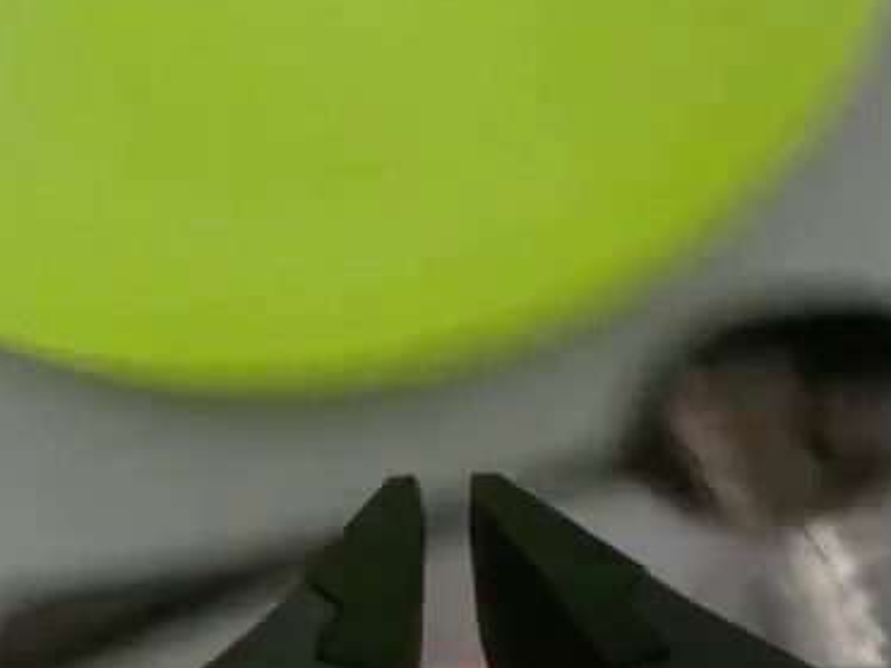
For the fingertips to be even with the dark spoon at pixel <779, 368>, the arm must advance 3.7 centimetres.
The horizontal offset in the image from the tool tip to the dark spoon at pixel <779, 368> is 6.1 centimetres right.
